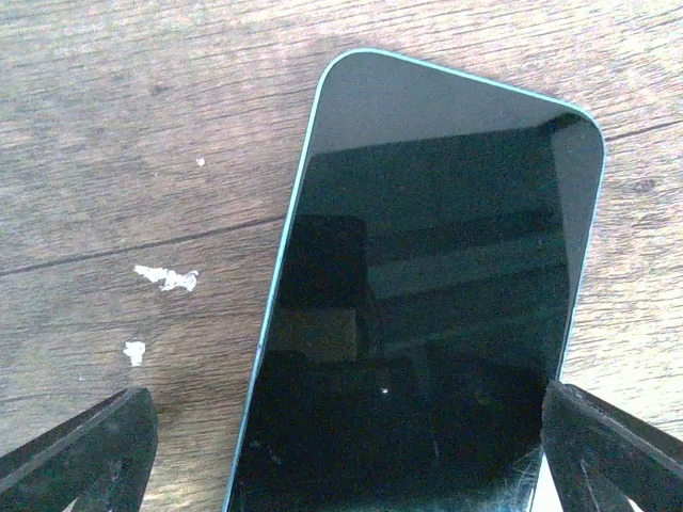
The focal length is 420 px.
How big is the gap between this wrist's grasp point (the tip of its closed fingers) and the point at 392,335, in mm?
20

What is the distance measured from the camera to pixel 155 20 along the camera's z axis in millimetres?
100

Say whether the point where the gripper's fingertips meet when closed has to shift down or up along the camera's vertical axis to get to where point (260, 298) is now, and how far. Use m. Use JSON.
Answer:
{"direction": "up", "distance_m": 0.025}

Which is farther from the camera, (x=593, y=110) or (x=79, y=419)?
(x=593, y=110)

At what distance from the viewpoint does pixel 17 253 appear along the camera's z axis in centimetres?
9.8

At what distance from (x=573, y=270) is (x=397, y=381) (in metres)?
0.051

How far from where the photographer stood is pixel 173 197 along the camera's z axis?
0.329ft

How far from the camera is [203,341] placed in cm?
10.1

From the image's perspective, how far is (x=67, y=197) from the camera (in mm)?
99

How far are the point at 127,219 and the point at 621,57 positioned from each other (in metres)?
0.131

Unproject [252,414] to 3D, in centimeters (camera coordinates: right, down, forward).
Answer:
(-2.1, 3.6, 9.6)

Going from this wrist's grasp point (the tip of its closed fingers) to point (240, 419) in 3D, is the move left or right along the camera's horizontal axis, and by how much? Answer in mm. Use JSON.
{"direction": "left", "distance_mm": 26}

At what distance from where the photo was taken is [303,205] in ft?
0.316

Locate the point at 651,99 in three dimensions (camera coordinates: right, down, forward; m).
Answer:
(0.079, -0.041, 0.107)

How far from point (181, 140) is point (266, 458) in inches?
3.06

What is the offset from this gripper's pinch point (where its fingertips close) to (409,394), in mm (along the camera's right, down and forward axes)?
(14, -3, 4)

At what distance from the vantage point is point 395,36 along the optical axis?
0.340 ft

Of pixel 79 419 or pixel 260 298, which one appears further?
pixel 260 298

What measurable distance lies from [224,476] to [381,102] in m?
0.097

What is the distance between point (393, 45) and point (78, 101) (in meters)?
0.078

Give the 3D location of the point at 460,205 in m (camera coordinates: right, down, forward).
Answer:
(0.027, -0.013, 0.099)

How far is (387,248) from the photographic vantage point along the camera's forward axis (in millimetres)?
98

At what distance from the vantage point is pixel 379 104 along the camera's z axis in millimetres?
97

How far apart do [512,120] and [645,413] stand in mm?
82

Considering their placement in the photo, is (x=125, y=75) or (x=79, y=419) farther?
(x=125, y=75)
